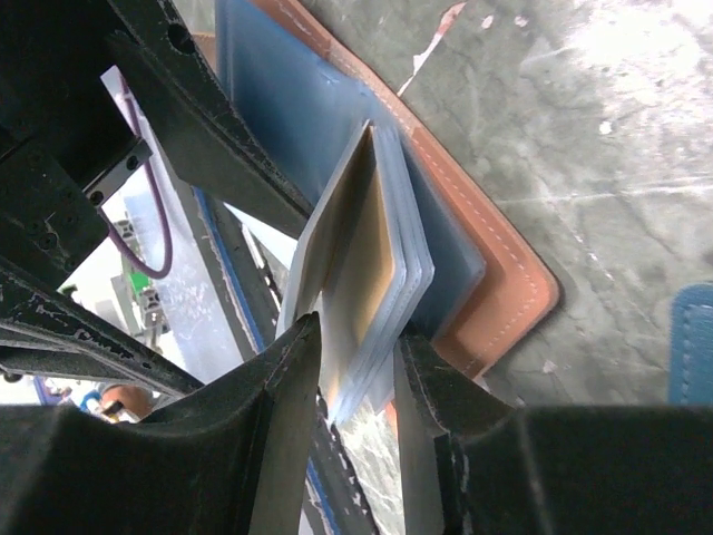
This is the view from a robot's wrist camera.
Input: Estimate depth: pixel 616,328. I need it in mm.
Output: 99 millimeters
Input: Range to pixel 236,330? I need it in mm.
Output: 362 millimeters
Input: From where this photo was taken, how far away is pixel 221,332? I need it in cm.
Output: 41.5 centimeters
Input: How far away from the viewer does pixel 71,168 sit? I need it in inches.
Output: 6.6 inches
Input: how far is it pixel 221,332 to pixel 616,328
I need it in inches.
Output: 14.2 inches
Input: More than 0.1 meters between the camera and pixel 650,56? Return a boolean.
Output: false
